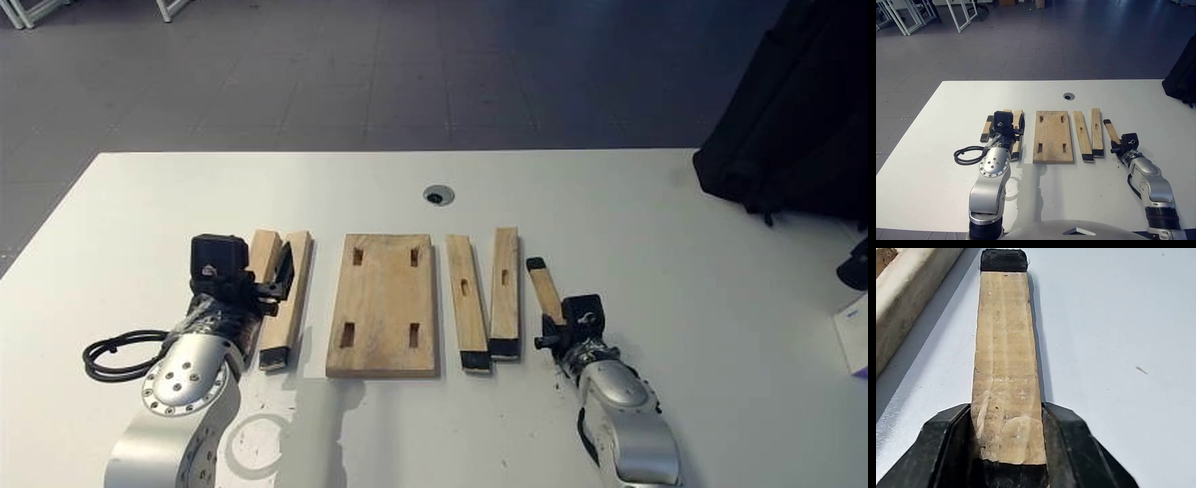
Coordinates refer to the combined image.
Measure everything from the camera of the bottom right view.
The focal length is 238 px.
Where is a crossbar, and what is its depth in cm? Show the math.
Location: (1001, 333)
Opposite edges: (974, 374), (1038, 372)
Size in the image = sqrt((1038 - 974)^2 + (374 - 372)^2) = 64 px
Actual size ≈ 2.9 cm
Depth = focal length * actual size / size in the image = 238 * 2.9 / 64 = 10.8 cm
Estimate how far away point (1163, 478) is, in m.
0.10
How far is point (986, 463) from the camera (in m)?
0.09
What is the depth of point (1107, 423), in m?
0.11
